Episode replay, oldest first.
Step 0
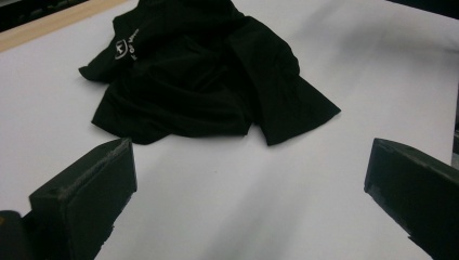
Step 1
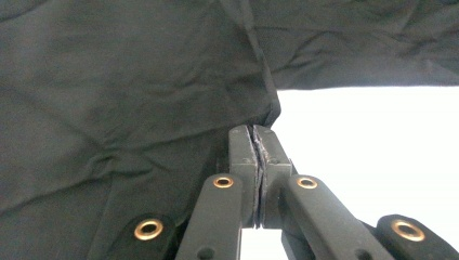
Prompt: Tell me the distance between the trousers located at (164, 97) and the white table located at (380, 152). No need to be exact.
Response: Approximately 112 mm.

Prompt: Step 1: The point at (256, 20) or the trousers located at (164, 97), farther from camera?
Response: The point at (256, 20) is more distant.

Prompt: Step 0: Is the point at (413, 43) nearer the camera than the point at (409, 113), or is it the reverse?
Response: The point at (409, 113) is closer to the camera.

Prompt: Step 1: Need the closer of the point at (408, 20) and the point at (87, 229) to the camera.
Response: The point at (87, 229) is the nearer one.

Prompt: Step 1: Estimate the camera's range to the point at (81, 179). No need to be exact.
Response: That's 97 mm.

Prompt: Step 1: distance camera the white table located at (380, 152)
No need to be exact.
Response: It's roughly 117 mm from the lens.

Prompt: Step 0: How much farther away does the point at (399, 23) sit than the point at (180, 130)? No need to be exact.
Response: The point at (399, 23) is 171 mm farther back.

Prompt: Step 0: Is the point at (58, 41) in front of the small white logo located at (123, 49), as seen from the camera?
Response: No.

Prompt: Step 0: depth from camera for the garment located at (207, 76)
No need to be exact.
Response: The garment located at (207, 76) sits about 235 mm away.

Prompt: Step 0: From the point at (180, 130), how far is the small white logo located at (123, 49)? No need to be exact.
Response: They're about 105 mm apart.

